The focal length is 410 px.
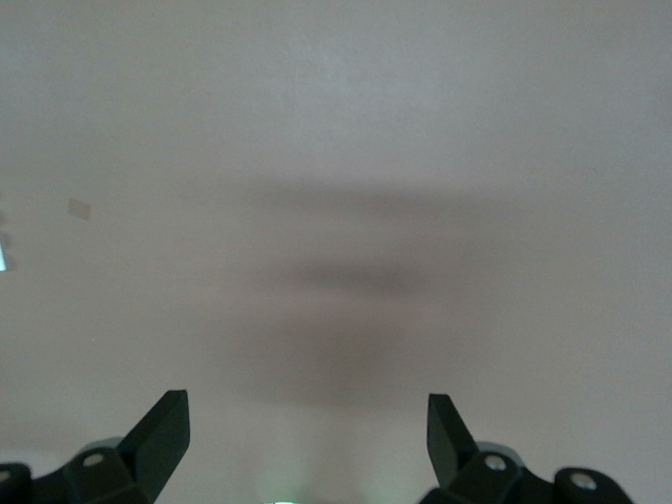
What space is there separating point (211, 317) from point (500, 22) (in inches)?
20.36

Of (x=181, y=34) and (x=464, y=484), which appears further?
(x=181, y=34)

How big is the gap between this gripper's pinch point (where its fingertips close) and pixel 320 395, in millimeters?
460

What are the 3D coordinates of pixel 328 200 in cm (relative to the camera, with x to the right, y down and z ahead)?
(-1.3, -6.8, 51.8)

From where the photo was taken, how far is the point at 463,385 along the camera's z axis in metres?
0.583

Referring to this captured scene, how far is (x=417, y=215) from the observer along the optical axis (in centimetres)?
51.9

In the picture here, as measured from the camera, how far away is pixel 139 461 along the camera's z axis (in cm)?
11.4

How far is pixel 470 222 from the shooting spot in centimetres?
51.8

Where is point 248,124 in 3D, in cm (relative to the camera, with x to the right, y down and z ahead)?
(-11.1, -15.8, 49.7)

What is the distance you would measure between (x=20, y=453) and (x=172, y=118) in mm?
602

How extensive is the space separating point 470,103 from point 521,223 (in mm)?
163

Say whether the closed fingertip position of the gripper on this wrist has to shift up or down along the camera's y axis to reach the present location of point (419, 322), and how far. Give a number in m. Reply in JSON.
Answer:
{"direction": "down", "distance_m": 0.036}

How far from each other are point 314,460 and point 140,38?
63.0 cm

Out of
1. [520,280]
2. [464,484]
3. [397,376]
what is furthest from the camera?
[397,376]

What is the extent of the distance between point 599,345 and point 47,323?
786mm

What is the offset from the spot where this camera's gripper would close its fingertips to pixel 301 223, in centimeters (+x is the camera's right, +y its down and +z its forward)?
(-3.7, -9.9, 36.4)

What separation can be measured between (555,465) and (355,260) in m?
0.447

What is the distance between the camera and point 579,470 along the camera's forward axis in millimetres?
99

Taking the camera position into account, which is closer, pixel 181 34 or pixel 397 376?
pixel 181 34

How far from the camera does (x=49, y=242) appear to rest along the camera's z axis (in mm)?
551

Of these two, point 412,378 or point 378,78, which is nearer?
point 378,78

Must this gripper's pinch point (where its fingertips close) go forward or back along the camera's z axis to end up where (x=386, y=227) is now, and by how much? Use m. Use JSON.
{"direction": "forward", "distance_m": 0.361}

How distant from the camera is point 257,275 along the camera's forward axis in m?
0.551

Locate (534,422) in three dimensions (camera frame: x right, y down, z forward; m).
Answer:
(0.290, 0.250, 0.595)

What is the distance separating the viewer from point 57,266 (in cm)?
56.1

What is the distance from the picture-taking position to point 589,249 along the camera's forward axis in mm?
521

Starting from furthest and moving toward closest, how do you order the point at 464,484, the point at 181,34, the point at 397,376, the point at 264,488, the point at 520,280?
the point at 264,488, the point at 397,376, the point at 520,280, the point at 181,34, the point at 464,484
